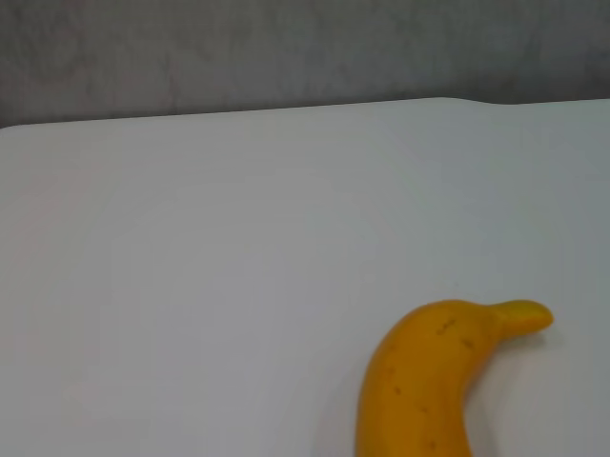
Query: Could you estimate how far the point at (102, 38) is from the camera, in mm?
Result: 458 mm.
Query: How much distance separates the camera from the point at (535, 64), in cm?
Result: 47.8 cm.
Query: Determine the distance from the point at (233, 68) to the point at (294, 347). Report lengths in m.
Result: 0.284 m.
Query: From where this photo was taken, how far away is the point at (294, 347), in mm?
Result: 268 mm.
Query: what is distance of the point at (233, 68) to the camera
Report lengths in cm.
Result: 47.5 cm.
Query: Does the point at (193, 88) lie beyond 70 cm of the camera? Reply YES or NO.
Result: NO.
